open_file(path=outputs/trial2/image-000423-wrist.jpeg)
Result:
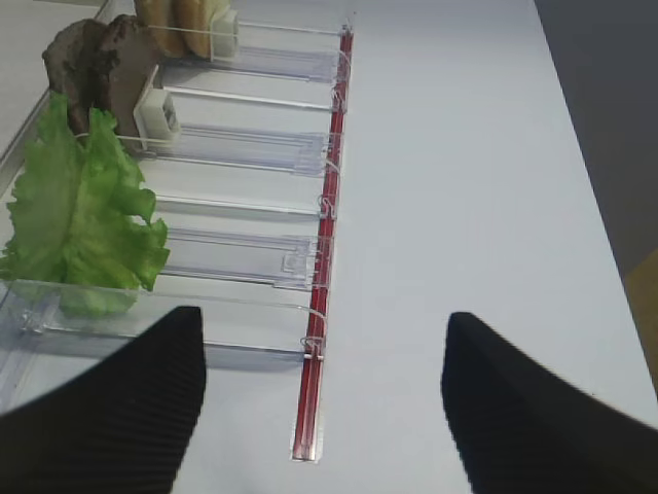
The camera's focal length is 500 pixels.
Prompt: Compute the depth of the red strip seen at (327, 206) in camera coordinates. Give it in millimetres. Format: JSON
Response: {"value_mm": 364}

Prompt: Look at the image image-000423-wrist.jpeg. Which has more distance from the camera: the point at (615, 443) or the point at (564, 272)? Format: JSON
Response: {"value": "point at (564, 272)"}

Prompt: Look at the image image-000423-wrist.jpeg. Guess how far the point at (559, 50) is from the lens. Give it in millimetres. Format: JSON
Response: {"value_mm": 588}

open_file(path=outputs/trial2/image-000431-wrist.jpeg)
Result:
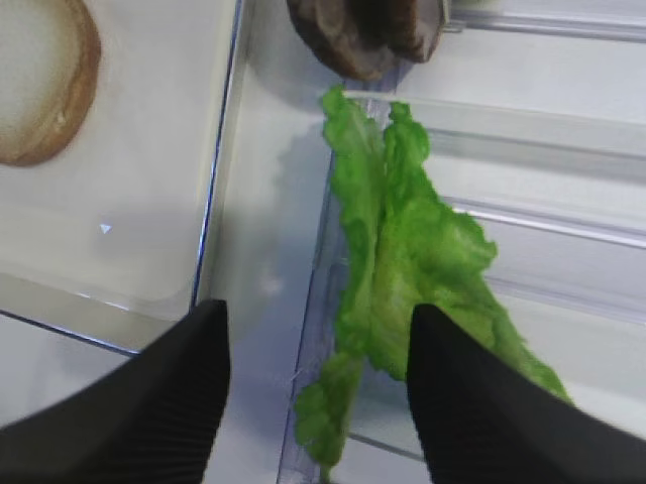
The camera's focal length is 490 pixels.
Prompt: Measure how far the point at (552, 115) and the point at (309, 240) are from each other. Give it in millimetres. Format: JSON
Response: {"value_mm": 110}

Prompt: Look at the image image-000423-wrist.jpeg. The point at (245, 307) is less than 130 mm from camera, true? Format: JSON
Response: {"value": false}

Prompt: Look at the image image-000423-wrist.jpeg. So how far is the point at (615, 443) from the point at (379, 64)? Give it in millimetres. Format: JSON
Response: {"value_mm": 443}

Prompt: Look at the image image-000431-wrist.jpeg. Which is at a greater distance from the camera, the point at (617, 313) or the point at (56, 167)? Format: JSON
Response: {"value": "point at (56, 167)"}

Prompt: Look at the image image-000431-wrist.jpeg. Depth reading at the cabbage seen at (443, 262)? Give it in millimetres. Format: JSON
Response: {"value_mm": 115}

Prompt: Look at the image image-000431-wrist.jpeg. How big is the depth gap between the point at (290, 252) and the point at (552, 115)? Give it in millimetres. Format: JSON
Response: {"value_mm": 33}

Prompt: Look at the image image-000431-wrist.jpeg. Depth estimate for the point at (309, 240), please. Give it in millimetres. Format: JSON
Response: {"value_mm": 220}

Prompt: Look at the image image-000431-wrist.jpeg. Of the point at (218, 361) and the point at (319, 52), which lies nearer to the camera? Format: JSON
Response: {"value": "point at (218, 361)"}

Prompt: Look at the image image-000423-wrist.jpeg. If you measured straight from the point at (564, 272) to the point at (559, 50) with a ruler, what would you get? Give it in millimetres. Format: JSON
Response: {"value_mm": 358}

